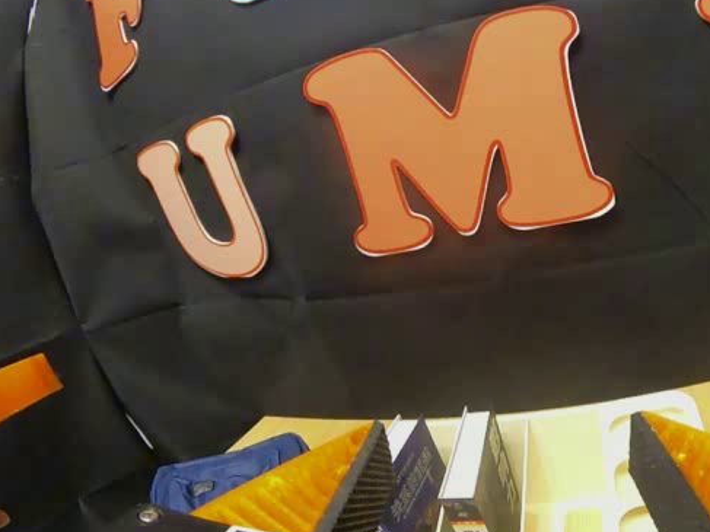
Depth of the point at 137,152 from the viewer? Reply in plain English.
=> Depth: 77.0 cm.
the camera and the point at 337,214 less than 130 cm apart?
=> yes
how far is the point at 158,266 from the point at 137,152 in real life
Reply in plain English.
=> It comes to 24.0 cm.
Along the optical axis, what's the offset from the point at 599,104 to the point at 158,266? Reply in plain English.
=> By about 39.3 cm.
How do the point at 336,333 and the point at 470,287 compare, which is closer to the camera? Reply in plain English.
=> The point at 470,287 is closest.
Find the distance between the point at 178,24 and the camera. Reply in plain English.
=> Close to 65.0 cm.
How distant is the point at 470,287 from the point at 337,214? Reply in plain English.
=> It comes to 22.1 cm.
